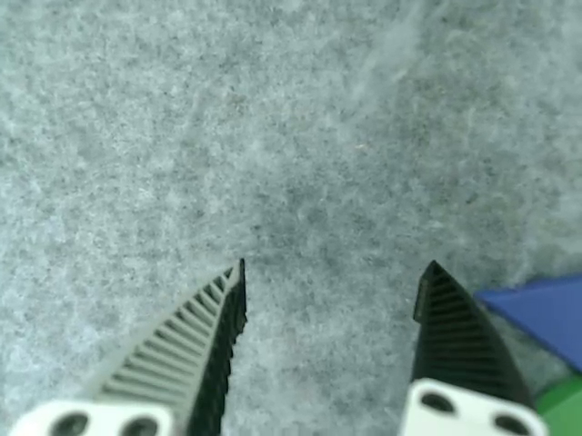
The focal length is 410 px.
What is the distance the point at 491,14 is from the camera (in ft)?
0.427

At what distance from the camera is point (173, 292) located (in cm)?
14.1

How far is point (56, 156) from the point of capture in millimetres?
135

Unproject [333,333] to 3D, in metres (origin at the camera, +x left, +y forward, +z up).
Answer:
(-0.015, 0.142, -0.040)

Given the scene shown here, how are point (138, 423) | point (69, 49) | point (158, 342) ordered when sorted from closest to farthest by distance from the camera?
point (138, 423)
point (158, 342)
point (69, 49)

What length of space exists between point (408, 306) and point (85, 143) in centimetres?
12.0

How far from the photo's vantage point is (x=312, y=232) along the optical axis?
13.8 cm

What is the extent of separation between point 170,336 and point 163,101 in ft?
0.252

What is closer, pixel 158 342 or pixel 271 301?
pixel 158 342

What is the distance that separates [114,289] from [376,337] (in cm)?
9.2

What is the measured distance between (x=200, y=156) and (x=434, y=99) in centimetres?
7.8

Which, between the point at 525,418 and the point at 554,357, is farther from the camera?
the point at 554,357

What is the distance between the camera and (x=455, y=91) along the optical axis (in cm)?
13.2

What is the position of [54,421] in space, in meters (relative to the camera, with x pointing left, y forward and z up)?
(0.039, 0.068, -0.033)

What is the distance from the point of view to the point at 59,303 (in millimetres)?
142

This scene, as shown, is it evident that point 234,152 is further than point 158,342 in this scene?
Yes

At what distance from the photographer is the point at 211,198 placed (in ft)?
0.447

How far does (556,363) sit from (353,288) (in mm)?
76

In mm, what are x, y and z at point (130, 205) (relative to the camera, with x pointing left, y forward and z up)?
(53, 137, 5)

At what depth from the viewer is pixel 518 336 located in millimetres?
142

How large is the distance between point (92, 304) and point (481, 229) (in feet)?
0.441

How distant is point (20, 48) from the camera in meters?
0.129

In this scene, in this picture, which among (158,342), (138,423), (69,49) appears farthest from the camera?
(69,49)
